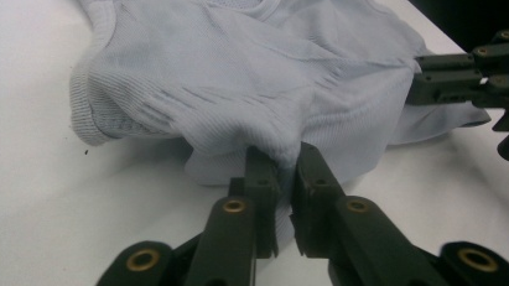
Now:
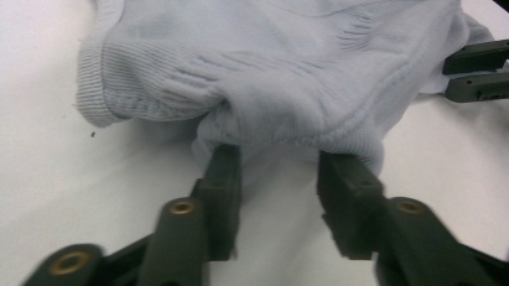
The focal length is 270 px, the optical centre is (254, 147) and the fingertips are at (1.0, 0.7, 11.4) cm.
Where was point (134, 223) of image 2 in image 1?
[123, 225]
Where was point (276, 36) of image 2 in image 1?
[249, 75]
